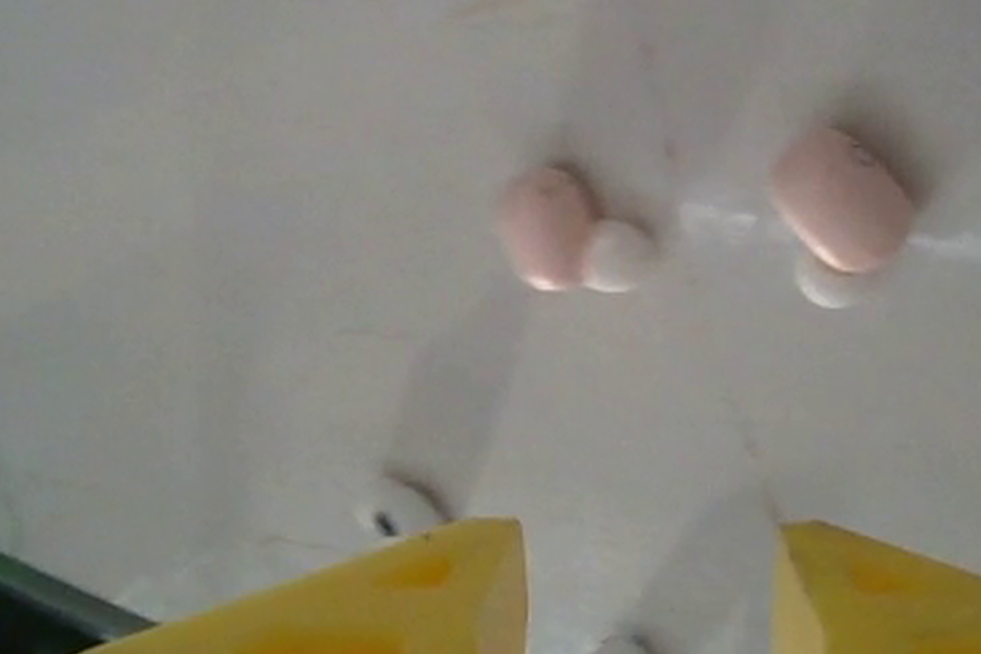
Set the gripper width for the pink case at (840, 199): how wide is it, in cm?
Around 2.1 cm, I'd say.
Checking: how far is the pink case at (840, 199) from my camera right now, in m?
0.149 m.
